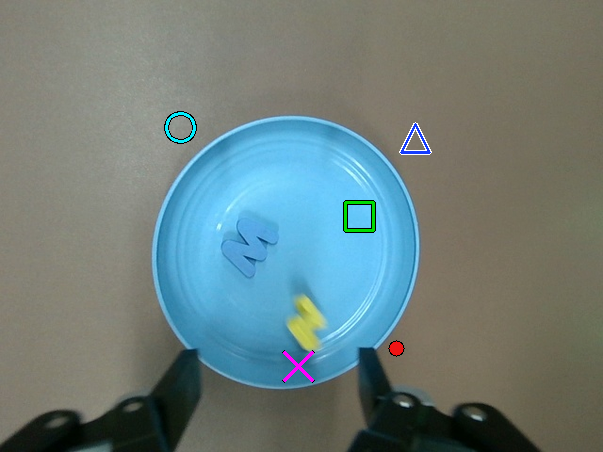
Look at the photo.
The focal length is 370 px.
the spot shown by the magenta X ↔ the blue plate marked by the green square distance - 13 cm.
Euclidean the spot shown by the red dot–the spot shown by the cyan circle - 25 cm.
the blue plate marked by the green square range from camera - 29 cm.
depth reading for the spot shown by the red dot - 32 cm.
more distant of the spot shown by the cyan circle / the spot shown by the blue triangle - The spot shown by the blue triangle.
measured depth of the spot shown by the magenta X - 28 cm.
